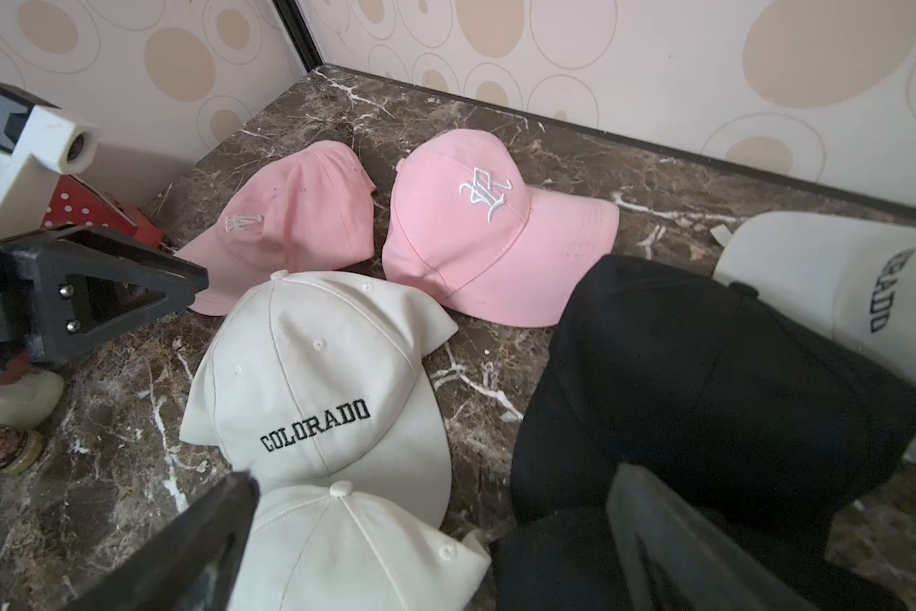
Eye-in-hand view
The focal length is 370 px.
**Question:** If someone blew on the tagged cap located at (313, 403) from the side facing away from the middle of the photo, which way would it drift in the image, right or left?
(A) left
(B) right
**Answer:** (B) right

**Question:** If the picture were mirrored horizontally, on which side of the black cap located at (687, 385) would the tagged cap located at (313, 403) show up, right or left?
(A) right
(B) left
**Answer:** (A) right

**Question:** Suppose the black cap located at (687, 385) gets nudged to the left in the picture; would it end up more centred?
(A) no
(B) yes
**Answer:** (B) yes

